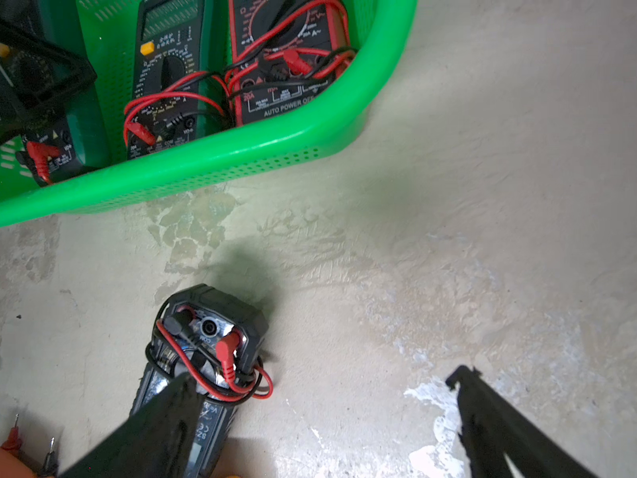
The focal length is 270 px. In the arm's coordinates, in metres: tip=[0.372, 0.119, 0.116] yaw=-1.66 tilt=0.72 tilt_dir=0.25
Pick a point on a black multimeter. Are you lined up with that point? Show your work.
Black multimeter: at (204, 331)
Spot straight below the gripper: (367, 345)
Offset right in the image ≈ -0.099 m
Offset up in the image ≈ 0.009 m
Image right, in the arm's axes = (cos(yaw), sin(yaw)) = (cos(-1.66), sin(-1.66)) = (-0.089, -0.996)
Image up, in the arm's axes = (-sin(yaw), cos(yaw)) = (0.996, -0.089)
Move = offset right · image right + offset up · image up = -0.099 · (-0.089, -0.996) + 0.009 · (0.996, -0.089) = (0.018, 0.098) m
New position = tip + move = (0.372, 0.119) + (0.018, 0.098) = (0.390, 0.217) m
Distance to move = √(0.018² + 0.098²) = 0.100 m
Lined up (within 0.02 m)? 0.100 ≥ 0.02, so no
